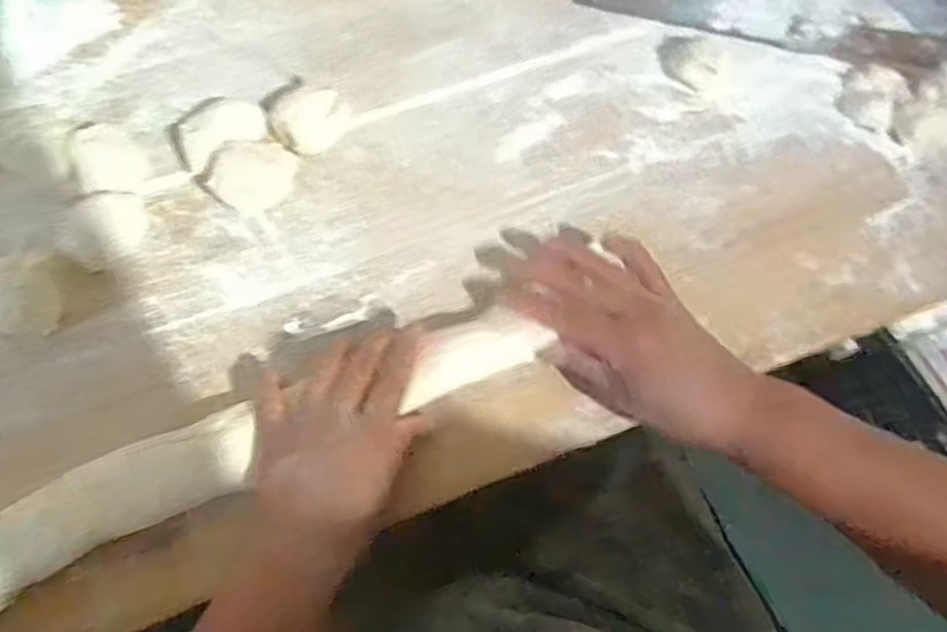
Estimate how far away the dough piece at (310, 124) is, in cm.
49.2
